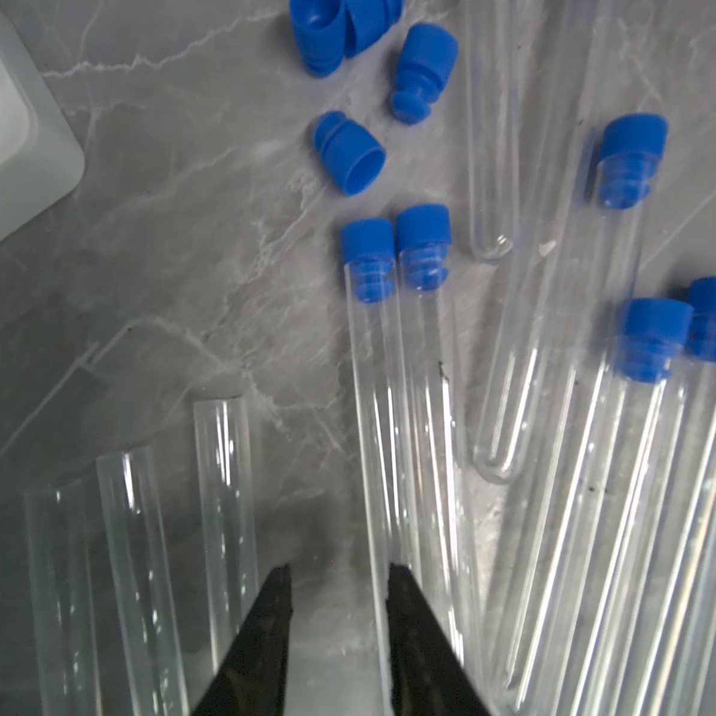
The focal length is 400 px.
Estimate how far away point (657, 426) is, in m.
0.118
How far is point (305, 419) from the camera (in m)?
0.126
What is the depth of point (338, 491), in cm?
12.4
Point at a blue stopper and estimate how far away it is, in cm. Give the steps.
Location: (429, 53)
Opposite edges: (397, 66), (447, 83)
Size in pixels = √((447 − 397)² + (83 − 66)²) = 53 px
Real size ≈ 1.5 cm
Distance = focal length × real size ÷ size in pixels = 400 × 1.5 ÷ 53 = 11.3 cm
